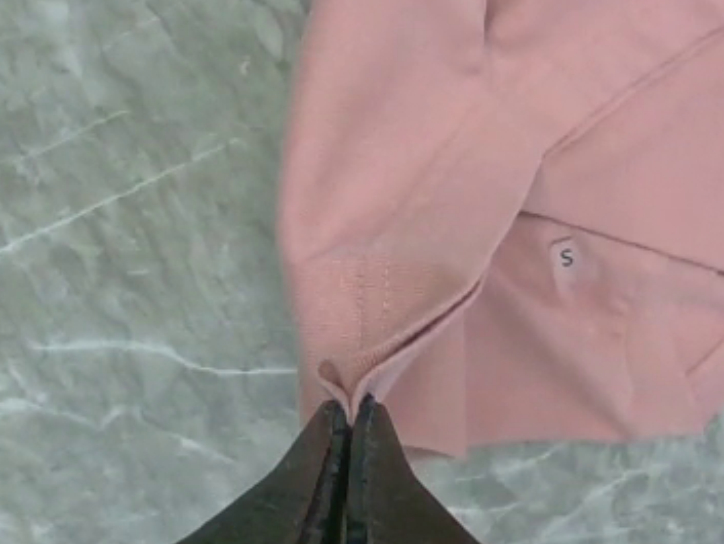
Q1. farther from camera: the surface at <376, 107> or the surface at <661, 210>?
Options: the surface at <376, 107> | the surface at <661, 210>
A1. the surface at <661, 210>

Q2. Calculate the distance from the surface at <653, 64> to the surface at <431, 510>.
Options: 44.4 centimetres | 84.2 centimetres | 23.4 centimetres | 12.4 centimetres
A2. 23.4 centimetres

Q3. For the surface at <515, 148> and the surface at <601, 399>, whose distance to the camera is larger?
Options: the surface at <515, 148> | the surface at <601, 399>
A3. the surface at <601, 399>

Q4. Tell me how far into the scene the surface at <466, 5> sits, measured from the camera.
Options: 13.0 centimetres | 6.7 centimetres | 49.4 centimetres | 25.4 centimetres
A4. 25.4 centimetres

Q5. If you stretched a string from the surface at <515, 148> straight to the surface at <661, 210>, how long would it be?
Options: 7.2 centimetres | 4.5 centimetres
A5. 7.2 centimetres

